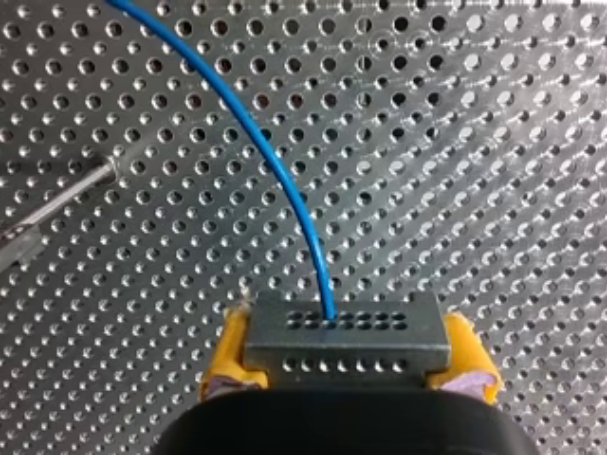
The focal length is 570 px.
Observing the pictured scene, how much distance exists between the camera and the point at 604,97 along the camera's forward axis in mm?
313

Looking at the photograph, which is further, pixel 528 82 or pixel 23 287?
pixel 23 287

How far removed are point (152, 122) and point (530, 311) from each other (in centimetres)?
26.8

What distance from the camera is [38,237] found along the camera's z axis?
0.27m

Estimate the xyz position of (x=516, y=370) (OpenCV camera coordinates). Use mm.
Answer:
(149, 100, 389)

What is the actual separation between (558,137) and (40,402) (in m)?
0.41

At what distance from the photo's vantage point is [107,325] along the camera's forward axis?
0.41 m

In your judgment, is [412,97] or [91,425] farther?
[91,425]

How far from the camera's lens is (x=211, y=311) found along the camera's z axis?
39.9cm

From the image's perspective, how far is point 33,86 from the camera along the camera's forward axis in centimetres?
35.2

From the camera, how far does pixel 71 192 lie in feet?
1.05

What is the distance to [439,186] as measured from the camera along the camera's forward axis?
34.4cm

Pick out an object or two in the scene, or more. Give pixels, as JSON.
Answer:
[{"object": "connector", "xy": [344, 332]}, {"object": "blue cable", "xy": [258, 143]}]

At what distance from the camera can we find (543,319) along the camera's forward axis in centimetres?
37.1

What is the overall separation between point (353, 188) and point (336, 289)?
0.238 feet

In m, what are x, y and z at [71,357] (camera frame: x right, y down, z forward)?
(-0.169, 0.095, 0.429)

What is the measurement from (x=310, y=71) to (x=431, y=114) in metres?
0.07

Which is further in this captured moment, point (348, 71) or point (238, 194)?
point (238, 194)
